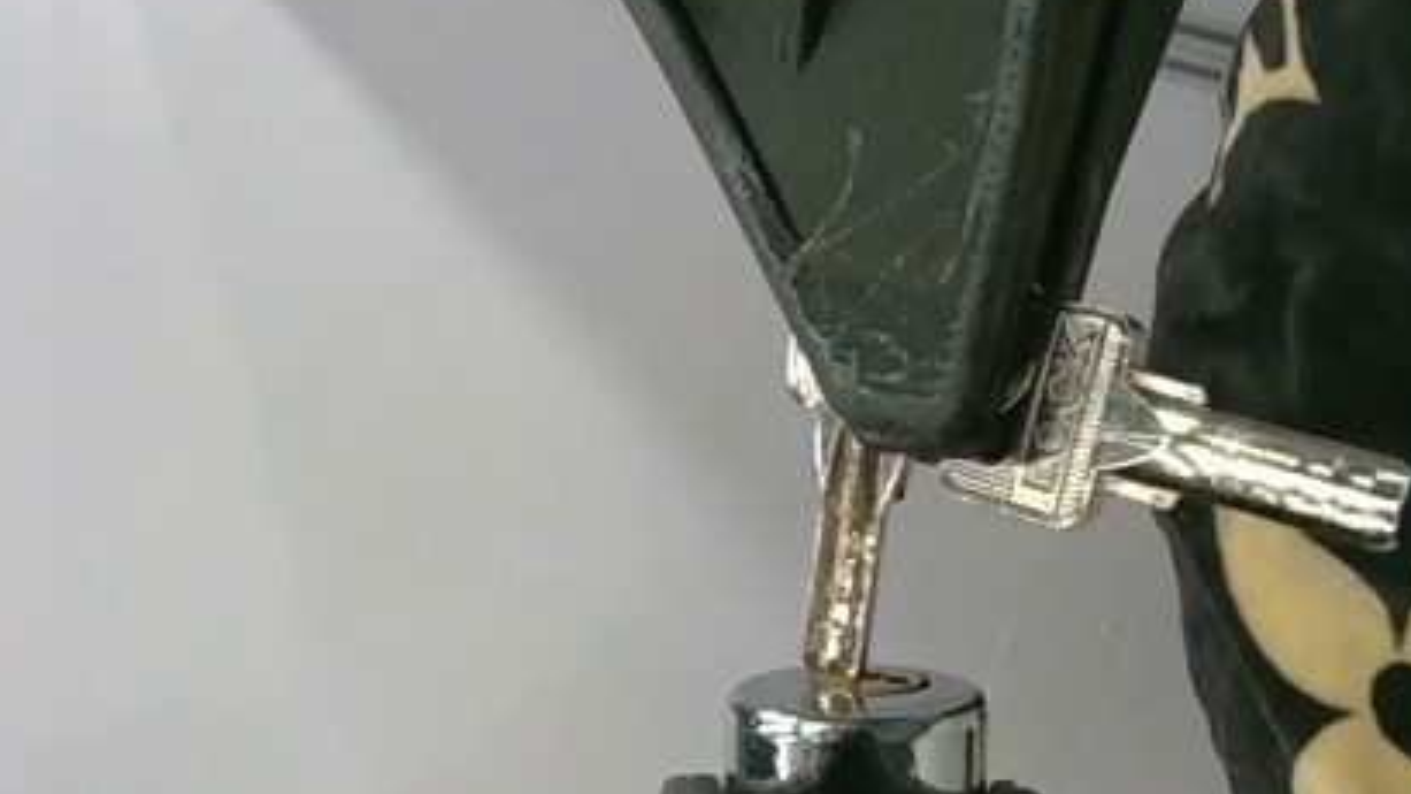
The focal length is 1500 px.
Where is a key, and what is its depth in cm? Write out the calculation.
Location: (1129, 440)
Edges: (1026, 403), (1399, 527)
Span in pixels = √((1399 - 1026)² + (527 - 403)²) = 393 px
Actual span ≈ 3.3 cm
Distance from the camera = focal length × actual span / span in pixels = 1500 × 3.3 / 393 = 12.6 cm
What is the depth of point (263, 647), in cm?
74.2
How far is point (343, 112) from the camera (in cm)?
84.6
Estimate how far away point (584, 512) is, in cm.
77.6
